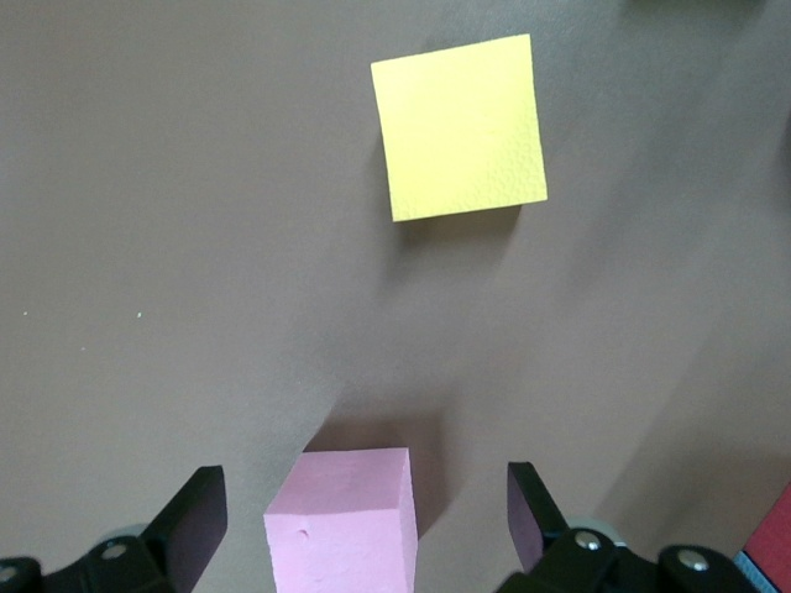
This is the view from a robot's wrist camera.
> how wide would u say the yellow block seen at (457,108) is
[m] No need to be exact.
0.06
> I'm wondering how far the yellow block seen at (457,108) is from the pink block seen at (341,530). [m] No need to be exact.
0.19
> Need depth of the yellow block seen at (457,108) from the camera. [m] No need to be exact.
0.18
